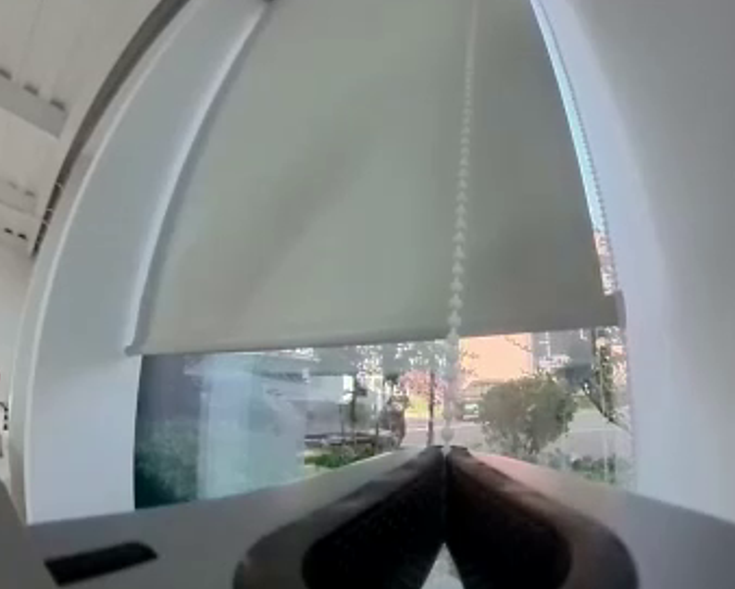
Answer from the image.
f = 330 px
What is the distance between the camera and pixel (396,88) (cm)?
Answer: 34.2
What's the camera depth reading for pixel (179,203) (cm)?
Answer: 61.3
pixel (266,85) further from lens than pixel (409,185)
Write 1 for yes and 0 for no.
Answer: 1
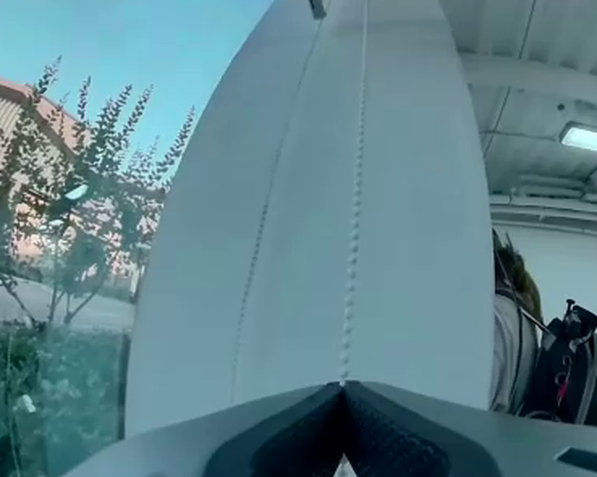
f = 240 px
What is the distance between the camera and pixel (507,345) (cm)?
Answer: 36.2
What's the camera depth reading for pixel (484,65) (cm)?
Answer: 100.4
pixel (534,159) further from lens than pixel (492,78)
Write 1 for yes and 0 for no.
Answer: 1
